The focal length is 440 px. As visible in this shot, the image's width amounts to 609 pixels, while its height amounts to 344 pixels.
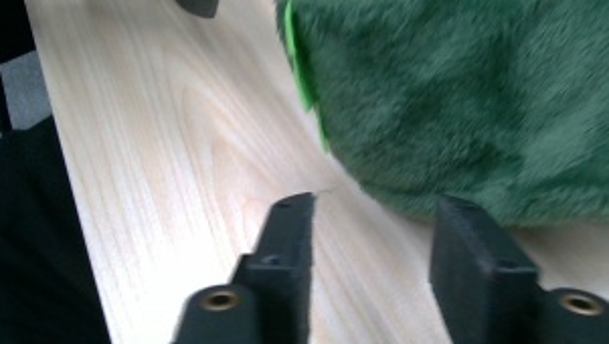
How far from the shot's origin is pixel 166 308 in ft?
0.547

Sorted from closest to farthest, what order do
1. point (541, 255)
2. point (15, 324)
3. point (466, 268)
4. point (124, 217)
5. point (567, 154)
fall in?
point (466, 268)
point (567, 154)
point (541, 255)
point (124, 217)
point (15, 324)

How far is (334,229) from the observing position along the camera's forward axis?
0.553 ft

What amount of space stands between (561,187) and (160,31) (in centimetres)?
23.1

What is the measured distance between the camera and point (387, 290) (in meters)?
0.151

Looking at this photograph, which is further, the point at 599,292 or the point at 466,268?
the point at 599,292

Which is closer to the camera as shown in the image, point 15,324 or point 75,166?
point 75,166

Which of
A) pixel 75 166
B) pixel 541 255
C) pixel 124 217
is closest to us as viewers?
pixel 541 255

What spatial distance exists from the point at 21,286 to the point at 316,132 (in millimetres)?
223

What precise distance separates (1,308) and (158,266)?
15.8cm

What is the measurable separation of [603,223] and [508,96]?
0.061 metres

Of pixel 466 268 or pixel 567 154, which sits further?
pixel 567 154

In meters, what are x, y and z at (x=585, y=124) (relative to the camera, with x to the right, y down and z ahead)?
(0.080, -0.013, 0.120)

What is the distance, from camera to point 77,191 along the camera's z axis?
21.1 centimetres

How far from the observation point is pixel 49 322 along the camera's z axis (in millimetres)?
275

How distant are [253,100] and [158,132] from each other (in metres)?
0.049

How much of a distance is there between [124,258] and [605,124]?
0.584 feet

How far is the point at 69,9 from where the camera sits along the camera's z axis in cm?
30.7

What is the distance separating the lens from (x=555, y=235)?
0.147 meters

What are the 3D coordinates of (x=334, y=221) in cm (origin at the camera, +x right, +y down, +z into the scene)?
(1.2, 1.9, 17.1)

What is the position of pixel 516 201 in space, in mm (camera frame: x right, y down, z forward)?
(64, 9, 129)

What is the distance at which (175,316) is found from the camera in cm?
16.4

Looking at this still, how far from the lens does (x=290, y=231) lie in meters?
0.085
